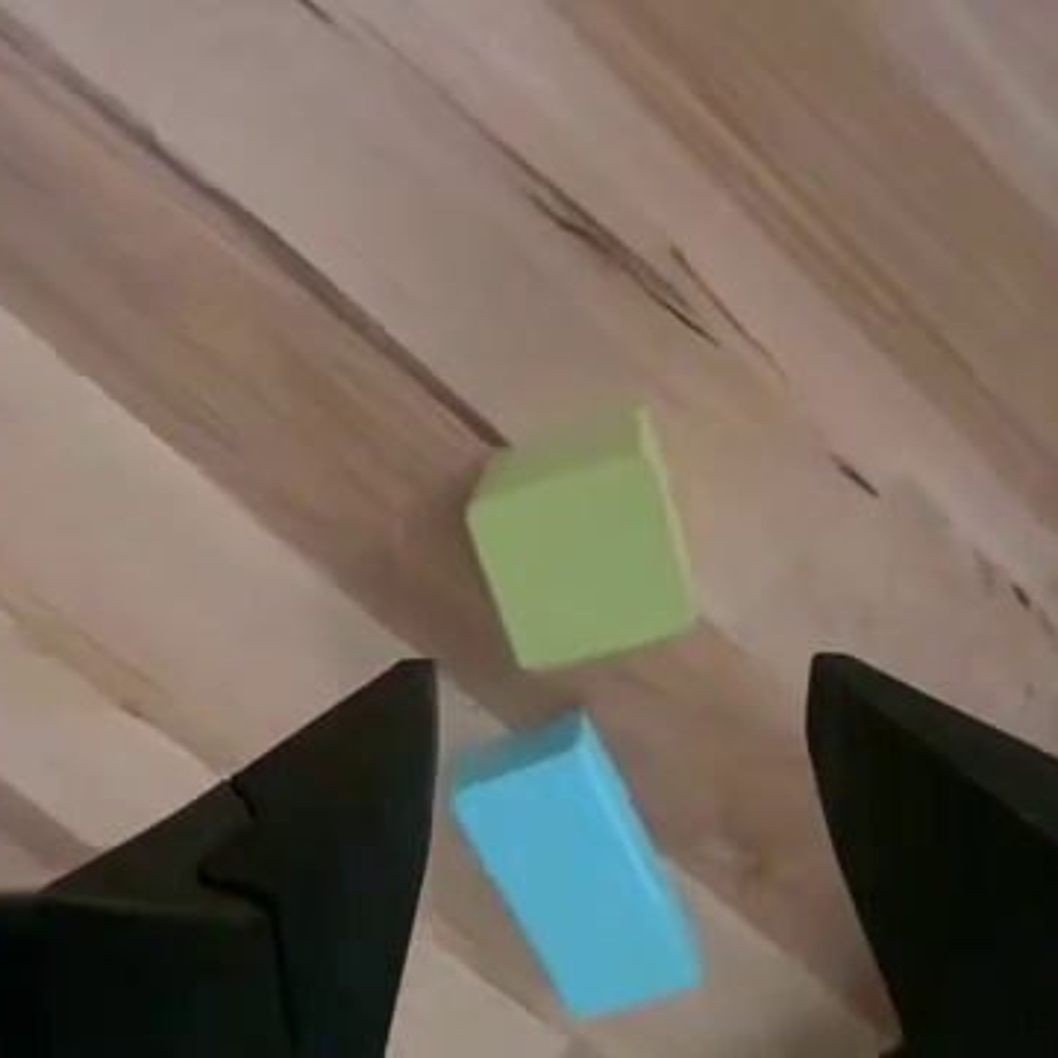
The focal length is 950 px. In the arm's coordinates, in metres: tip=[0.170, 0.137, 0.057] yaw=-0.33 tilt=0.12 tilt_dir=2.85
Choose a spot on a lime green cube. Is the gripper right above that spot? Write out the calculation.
Lime green cube: pixel (586, 542)
Going straight down, the gripper lands at: (646, 559)
Offset right in the picture: about -0.010 m
Offset up in the picture: about 0.003 m
Picture right, in the arm's axes = (cos(yaw), sin(yaw)) = (cos(-0.33), sin(-0.33)) = (0.946, -0.324)
Picture up, in the arm's axes = (-sin(yaw), cos(yaw)) = (0.324, 0.946)
Move = offset right * picture right + offset up * picture up = -0.010 * (0.946, -0.324) + 0.003 * (0.324, 0.946) = (-0.008, 0.006) m
New position = tip + move = (0.170, 0.137) + (-0.008, 0.006) = (0.162, 0.143) m
Distance to move = sqrt((-0.008)^2 + 0.006^2) = 0.010 m
Lined up (within 0.02 m)? 0.010 < 0.02, so yes
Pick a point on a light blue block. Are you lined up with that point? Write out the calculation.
Light blue block: pixel (574, 865)
Going straight down, the gripper lands at: (646, 559)
Offset right in the picture: about -0.011 m
Offset up in the picture: about -0.072 m
Picture right, in the arm's axes = (cos(yaw), sin(yaw)) = (cos(-0.33), sin(-0.33)) = (0.946, -0.324)
Picture up, in the arm's axes = (-sin(yaw), cos(yaw)) = (0.324, 0.946)
Move = offset right * picture right + offset up * picture up = -0.011 * (0.946, -0.324) + (-0.072) * (0.324, 0.946) = (-0.034, -0.065) m
New position = tip + move = (0.170, 0.137) + (-0.034, -0.065) = (0.136, 0.072) m
Distance to move = sqrt((-0.034)^2 + (-0.065)^2) = 0.073 m
Lined up (within 0.02 m)? 0.073 >= 0.02, so no
